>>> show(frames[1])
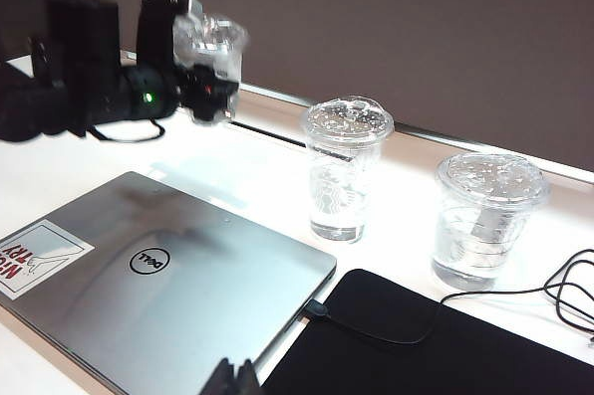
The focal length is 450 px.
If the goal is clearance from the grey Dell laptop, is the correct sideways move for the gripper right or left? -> Right.
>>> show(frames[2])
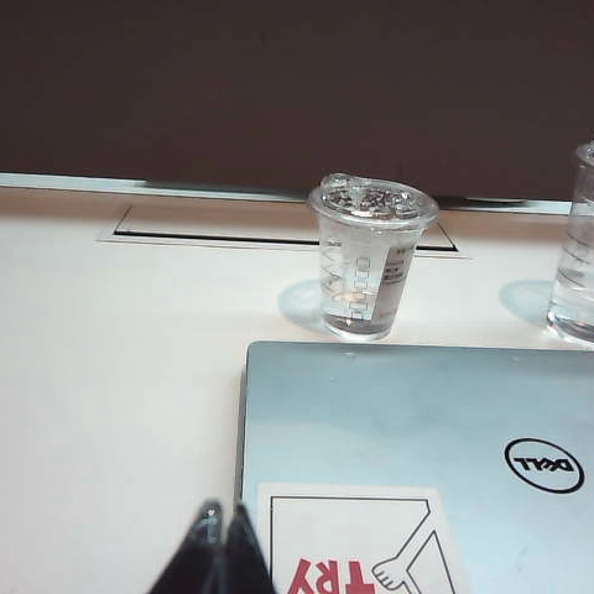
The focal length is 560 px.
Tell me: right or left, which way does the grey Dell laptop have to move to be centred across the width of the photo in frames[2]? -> Left.
